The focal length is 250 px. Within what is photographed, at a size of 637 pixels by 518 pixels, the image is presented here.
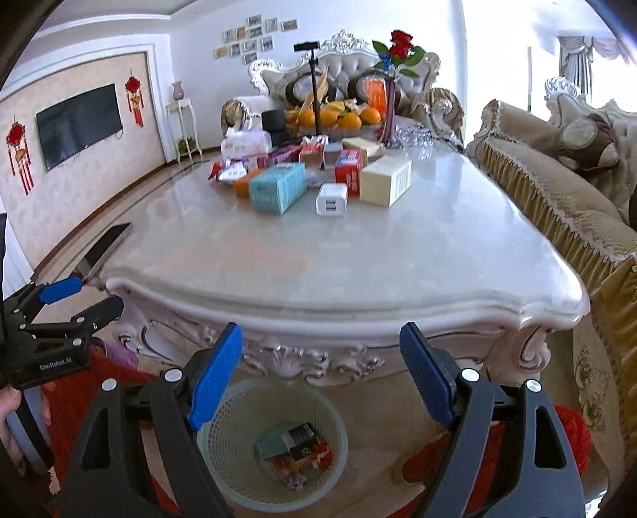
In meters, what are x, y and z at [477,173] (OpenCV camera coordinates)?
(0.358, -0.195, 0.446)

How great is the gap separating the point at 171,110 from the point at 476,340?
13.380 feet

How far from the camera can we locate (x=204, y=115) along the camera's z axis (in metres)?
2.85

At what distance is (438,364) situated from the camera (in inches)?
2.96

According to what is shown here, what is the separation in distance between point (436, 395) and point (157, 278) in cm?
28.6

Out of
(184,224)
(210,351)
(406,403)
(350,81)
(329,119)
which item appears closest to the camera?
(210,351)

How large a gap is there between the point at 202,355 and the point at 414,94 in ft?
7.29

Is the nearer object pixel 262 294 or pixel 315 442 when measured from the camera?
pixel 262 294

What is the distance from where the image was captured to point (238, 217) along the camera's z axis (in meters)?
0.33

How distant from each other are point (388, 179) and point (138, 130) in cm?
371.2

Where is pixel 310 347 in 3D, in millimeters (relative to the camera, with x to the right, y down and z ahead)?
(-9, 100, 265)

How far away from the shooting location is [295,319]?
0.20 metres

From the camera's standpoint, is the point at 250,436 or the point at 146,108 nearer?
the point at 250,436

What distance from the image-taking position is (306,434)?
0.42m

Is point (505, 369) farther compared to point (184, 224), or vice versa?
point (184, 224)

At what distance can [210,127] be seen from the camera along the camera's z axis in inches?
117.19

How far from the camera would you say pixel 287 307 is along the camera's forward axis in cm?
19.9

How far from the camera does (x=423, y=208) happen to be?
1.029 feet

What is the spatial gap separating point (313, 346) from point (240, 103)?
5.846ft

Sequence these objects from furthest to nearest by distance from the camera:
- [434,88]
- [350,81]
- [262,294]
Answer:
[350,81] → [434,88] → [262,294]

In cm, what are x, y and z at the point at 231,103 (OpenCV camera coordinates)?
(-64.1, -113.6, 145.0)

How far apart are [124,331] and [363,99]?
197.4 cm

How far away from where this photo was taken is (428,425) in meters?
0.47
